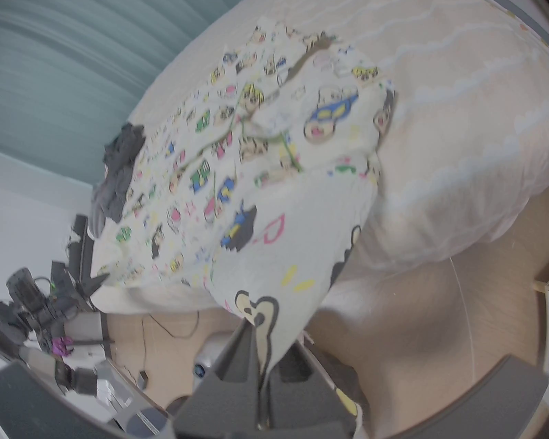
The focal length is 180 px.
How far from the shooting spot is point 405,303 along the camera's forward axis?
400mm

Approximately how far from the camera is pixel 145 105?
2.506ft

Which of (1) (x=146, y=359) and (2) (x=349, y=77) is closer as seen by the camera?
(2) (x=349, y=77)

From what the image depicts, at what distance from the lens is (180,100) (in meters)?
0.424

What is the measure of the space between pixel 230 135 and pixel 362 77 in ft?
0.599

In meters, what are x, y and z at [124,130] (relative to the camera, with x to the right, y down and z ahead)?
(-0.619, -0.380, 0.541)

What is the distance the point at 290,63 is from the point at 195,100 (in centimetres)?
26.6

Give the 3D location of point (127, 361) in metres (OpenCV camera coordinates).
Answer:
(-1.405, 1.396, 1.075)

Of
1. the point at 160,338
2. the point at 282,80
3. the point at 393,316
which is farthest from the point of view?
the point at 160,338

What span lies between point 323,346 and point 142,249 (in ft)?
1.843

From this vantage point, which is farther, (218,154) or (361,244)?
(218,154)

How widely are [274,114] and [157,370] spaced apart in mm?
1555

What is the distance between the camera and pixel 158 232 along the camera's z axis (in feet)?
0.935

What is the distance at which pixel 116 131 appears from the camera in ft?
4.316

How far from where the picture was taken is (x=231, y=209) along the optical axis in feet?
0.671

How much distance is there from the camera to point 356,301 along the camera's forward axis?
471 mm

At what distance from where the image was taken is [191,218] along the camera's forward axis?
0.239m

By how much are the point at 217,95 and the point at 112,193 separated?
477 mm

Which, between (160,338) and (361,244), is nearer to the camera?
(361,244)

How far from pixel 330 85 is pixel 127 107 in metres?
1.972

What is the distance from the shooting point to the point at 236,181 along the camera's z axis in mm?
198

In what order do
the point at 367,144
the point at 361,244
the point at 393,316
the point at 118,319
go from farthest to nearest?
the point at 118,319 → the point at 393,316 → the point at 361,244 → the point at 367,144

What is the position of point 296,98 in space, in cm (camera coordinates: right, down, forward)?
(3.1, -15.3, 19.9)
